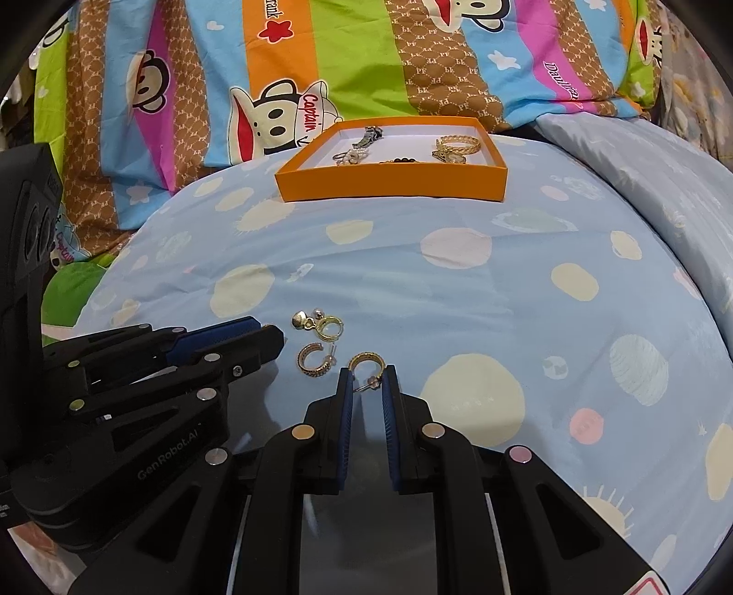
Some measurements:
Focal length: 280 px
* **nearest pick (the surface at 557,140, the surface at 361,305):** the surface at 361,305
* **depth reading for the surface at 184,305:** 19 cm
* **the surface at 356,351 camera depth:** 14 cm
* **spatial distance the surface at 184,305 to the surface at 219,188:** 23 cm
